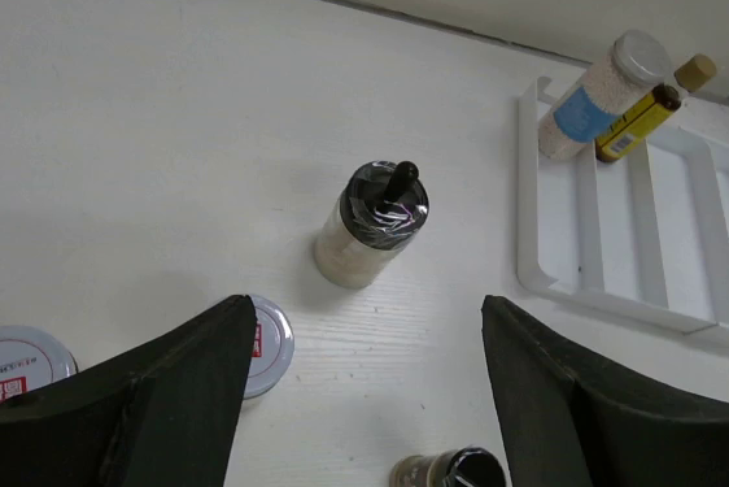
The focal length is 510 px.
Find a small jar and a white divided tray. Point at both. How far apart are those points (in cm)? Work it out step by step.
Small jar: pixel (636, 64), depth: about 46.6 cm
White divided tray: pixel (662, 237), depth: about 60.3 cm
Offset across the image: about 18.4 cm
Depth offset = 60.3 - 46.6 = 13.7 cm
Straight-line distance = sqrt(offset across the image^2 + depth offset^2) = sqrt(18.4^2 + 13.7^2) = 22.9 cm
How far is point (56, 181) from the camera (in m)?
0.392
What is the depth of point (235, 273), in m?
0.412
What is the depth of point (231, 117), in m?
0.469
